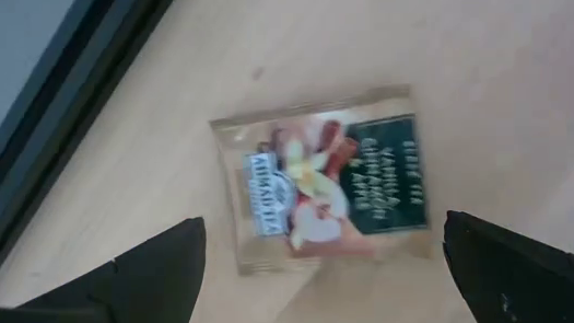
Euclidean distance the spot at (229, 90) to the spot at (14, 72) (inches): 3.3
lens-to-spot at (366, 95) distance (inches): 5.1
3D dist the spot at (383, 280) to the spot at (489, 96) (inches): 3.1
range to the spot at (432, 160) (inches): 5.1
